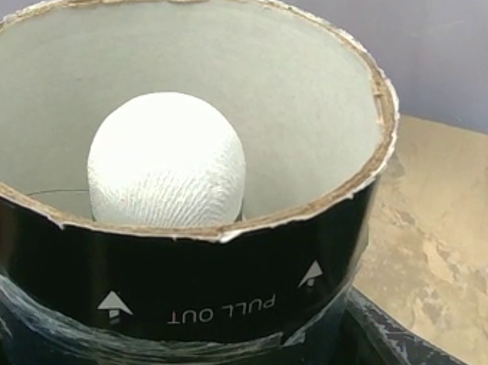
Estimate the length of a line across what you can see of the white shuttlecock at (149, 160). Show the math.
Real size ≈ 2.5 cm
Endpoints: (88, 160), (244, 160)
Size in pixels = 244 - 88 = 156 px
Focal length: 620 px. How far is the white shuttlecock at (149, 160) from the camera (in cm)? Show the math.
Distance = focal length · real size / size in pixels = 620 · 2.5 / 156 = 9.9 cm
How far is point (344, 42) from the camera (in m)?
0.105
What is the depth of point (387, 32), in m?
0.728
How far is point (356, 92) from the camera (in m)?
0.102
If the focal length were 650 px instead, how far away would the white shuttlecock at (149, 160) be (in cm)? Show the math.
Distance = focal length · real size / size in pixels = 650 · 2.5 / 156 = 10.4 cm
